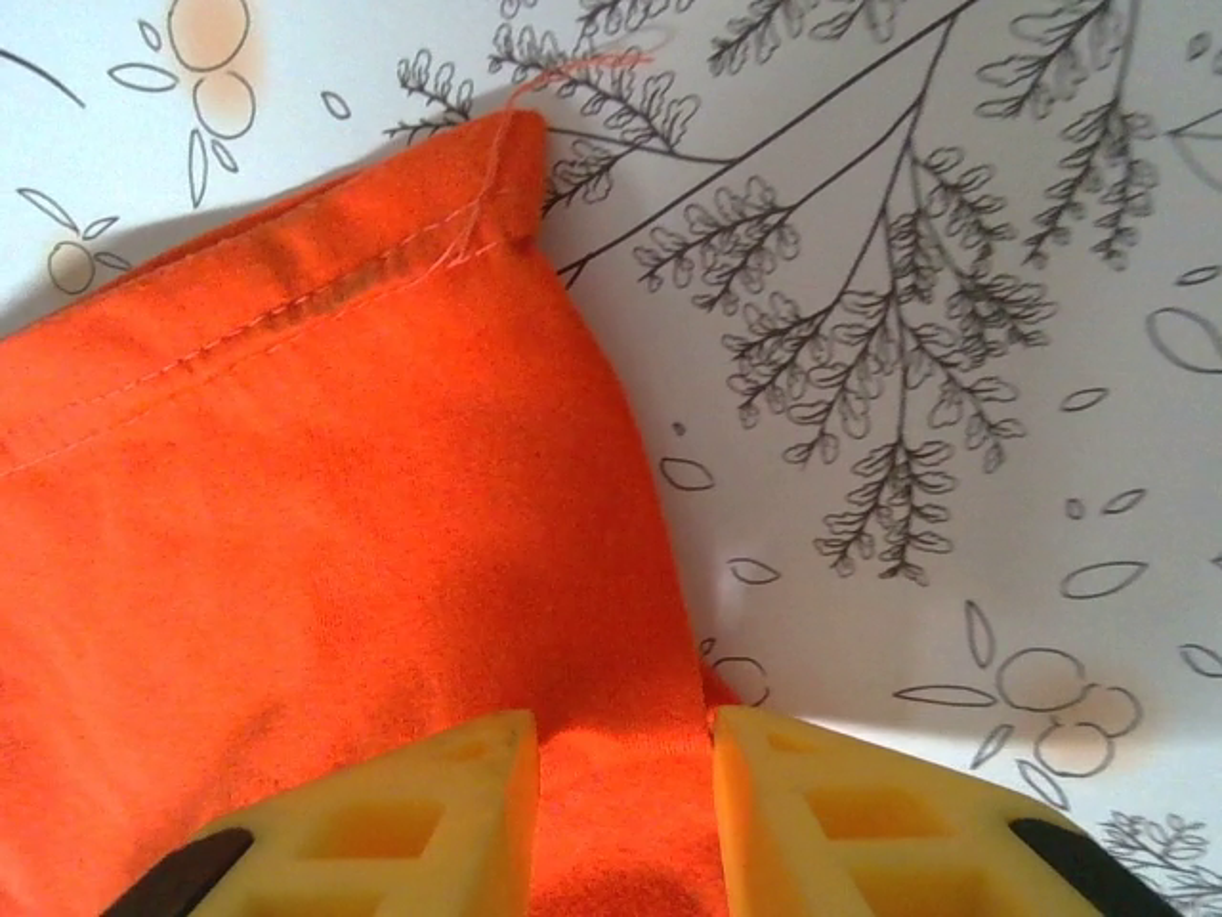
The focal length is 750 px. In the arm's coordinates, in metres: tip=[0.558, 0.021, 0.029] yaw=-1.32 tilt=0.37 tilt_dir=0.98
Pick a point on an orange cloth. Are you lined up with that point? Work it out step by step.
Orange cloth: at (329, 505)
Going straight down, the gripper lands at: (635, 719)
Error right in the picture ≈ -0.044 m
Error up in the picture ≈ 0.027 m
Picture right, in the arm's axes = (cos(yaw), sin(yaw)) = (cos(-1.32), sin(-1.32)) = (0.248, -0.969)
Picture up, in the arm's axes = (-sin(yaw), cos(yaw)) = (0.969, 0.248)
Move = error right * picture right + error up * picture up = -0.044 * (0.248, -0.969) + 0.027 * (0.969, 0.248) = (0.015, 0.049) m
Goal = tip + move = (0.558, 0.021) + (0.015, 0.049) = (0.573, 0.070) m
Length of the move = sqrt(0.015^2 + 0.049^2) = 0.051 m
Lined up (within 0.02 m)? 0.051 >= 0.02, so no
